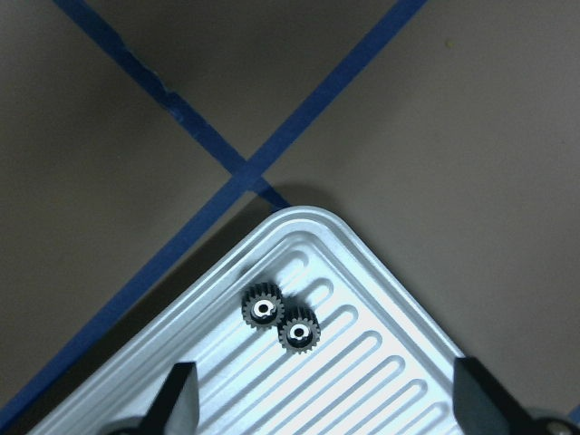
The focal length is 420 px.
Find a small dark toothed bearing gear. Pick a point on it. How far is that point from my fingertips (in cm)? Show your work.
Where the fingertips would meet: at (322, 369), depth ≈ 16.0 cm
Small dark toothed bearing gear: at (263, 304), depth ≈ 20.8 cm
Ahead = object depth - fingertip depth = 20.8 - 16.0 = 4.8 cm
Right of the fingertips ≈ -2.6 cm
Down from the fingertips ≈ -1.5 cm
Total distance = sqrt(ahead^2 + right^2 + down^2) = sqrt(4.8^2 + (-2.6)^2 + (-1.5)^2) = 5.7 cm
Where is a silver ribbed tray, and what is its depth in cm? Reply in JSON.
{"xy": [377, 373], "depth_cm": 22.8}
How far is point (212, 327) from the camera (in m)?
0.22
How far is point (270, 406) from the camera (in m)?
0.23
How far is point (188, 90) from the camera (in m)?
0.20
